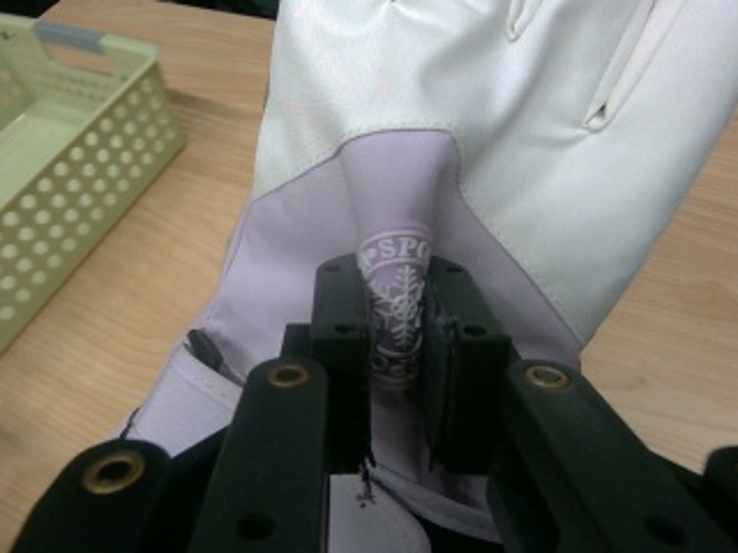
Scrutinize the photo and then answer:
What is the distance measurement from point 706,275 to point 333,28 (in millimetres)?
302

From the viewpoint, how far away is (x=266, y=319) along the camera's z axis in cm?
12.3

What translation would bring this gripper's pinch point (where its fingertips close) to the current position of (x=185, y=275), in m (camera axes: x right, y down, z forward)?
(-0.131, -0.007, 0.232)

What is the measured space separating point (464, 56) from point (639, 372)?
0.24m

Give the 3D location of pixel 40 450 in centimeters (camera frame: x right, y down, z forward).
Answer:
(-19.5, 10.3, 28.4)

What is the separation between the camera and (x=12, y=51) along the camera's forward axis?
1.397 ft

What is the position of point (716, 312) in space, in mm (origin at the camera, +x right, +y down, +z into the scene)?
(200, 21, 300)

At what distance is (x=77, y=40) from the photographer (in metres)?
0.38

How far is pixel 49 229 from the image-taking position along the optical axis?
0.32m

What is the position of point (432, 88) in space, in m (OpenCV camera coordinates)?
(0.012, -0.036, 0.097)

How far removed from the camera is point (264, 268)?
0.12 metres

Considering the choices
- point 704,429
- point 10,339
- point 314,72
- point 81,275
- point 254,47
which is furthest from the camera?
point 254,47

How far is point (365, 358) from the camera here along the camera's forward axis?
3.00 inches

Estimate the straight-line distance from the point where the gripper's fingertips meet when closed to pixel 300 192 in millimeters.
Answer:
31

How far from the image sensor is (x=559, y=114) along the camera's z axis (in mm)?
105

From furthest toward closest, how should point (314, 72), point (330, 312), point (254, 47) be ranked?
point (254, 47) > point (314, 72) > point (330, 312)

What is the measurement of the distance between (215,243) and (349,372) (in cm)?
30.5

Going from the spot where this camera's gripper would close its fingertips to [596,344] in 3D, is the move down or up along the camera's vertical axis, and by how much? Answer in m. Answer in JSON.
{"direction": "down", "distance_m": 0.033}

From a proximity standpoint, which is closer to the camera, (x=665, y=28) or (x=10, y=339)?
(x=665, y=28)

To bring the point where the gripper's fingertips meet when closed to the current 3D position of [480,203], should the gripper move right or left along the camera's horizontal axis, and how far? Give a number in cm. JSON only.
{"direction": "right", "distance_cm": 2.1}

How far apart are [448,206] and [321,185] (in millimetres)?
27

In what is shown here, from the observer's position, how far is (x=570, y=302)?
109 millimetres

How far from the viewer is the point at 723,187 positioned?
0.35m

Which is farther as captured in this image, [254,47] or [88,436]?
[254,47]

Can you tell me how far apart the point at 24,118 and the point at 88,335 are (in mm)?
275

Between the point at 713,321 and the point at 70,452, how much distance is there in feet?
1.25

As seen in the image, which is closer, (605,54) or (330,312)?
(330,312)
